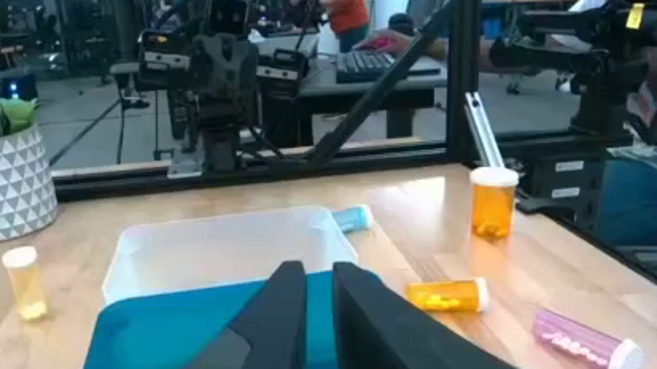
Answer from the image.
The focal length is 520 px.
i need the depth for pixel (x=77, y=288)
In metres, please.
About 0.474 metres.
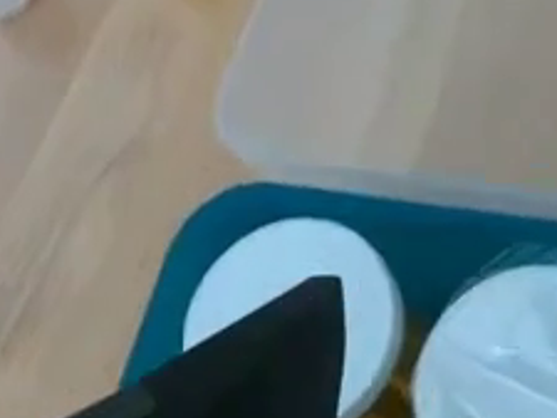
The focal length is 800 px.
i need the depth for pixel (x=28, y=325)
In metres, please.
About 0.279 metres.
